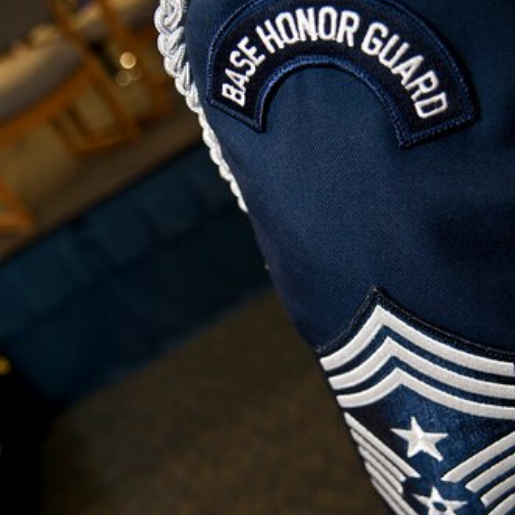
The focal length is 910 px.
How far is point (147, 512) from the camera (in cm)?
159.2
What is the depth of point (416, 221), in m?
0.447
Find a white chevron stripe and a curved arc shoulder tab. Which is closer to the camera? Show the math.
White chevron stripe: pixel (416, 339), depth ≈ 48.8 cm
Curved arc shoulder tab: pixel (343, 47), depth ≈ 42.0 cm
Compare the depths: 42.0 < 48.8
Closer to the camera: curved arc shoulder tab
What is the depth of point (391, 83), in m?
0.423
